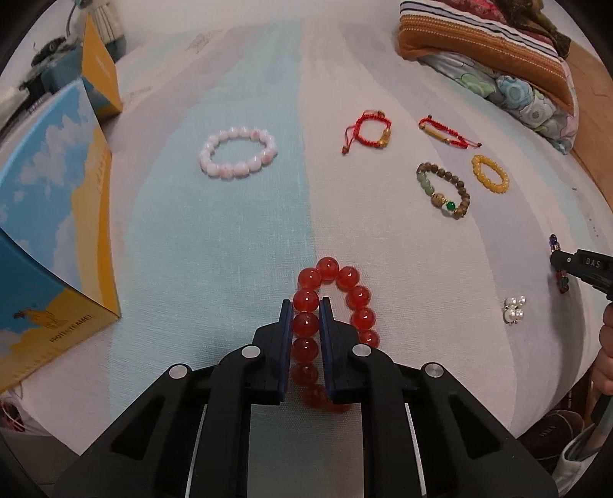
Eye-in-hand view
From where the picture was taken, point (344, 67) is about 15 inches away.
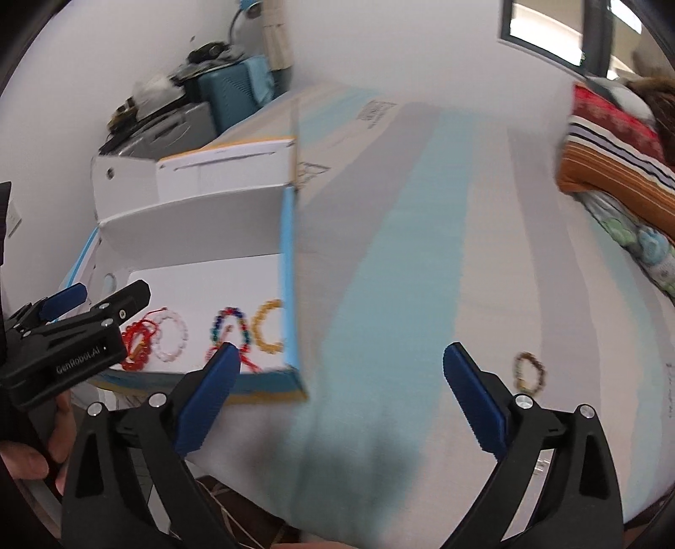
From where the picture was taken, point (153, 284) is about 14 inches away.
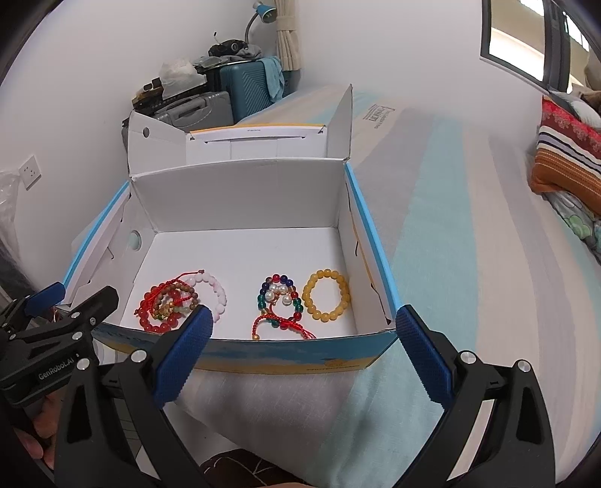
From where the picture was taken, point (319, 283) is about 12 inches away.
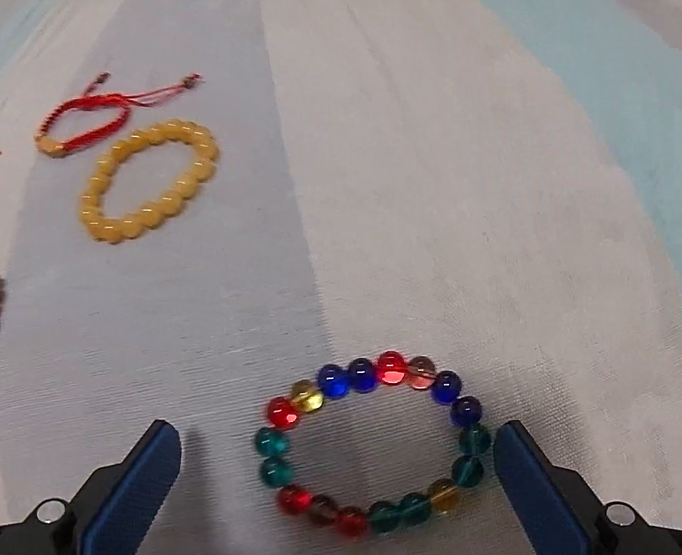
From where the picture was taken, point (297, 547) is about 4 inches away.
